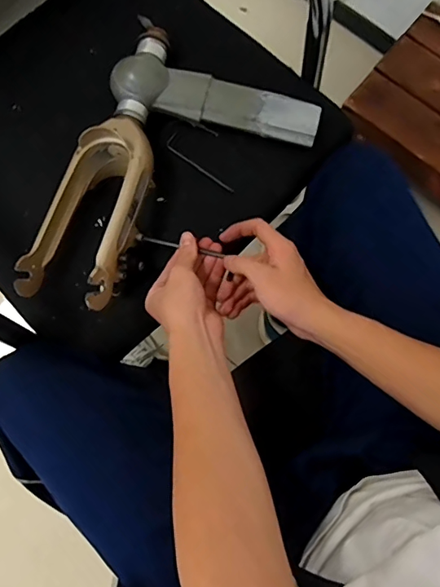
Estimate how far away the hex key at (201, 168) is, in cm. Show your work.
Edge pixels: (171, 133), (229, 193)
Physical size: about 10.5 cm
Size in the image = sqrt((229 - 171)^2 + (193 - 133)^2) = 83 px
Focal length: about 480 px
Distance = focal length * physical size / size in the image = 480 * 10.5 / 83 = 60.7 cm
